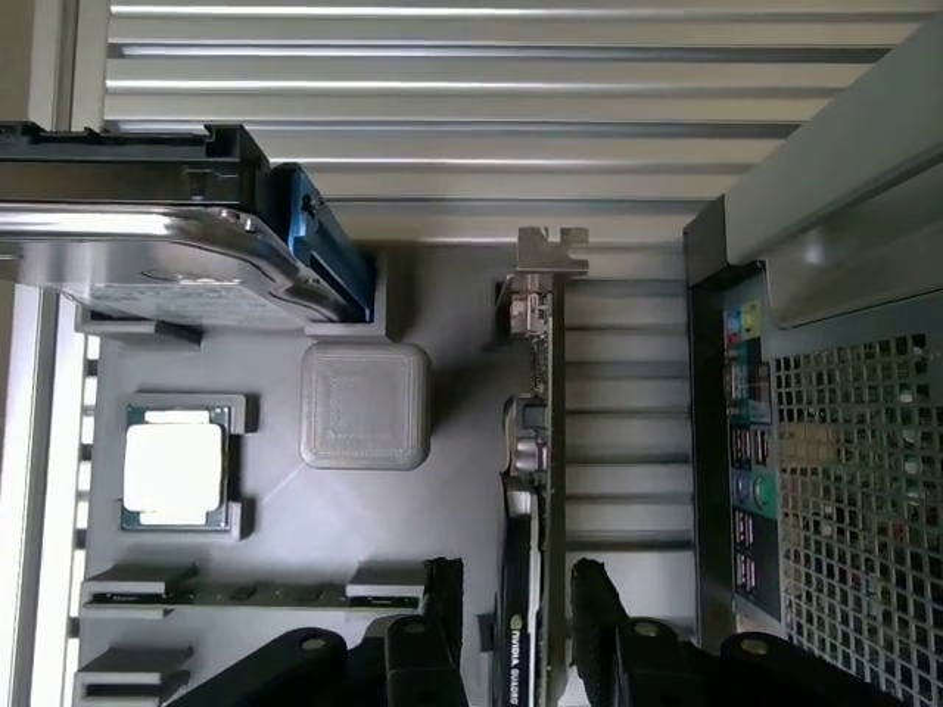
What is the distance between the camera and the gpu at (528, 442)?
About 7.8 in.
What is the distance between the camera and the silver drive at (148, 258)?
About 5.7 in.
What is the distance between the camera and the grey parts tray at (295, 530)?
About 10.3 in.
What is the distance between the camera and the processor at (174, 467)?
About 9.9 in.
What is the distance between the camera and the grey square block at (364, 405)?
About 5.1 in.
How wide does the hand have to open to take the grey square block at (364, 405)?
About 1.1 in.
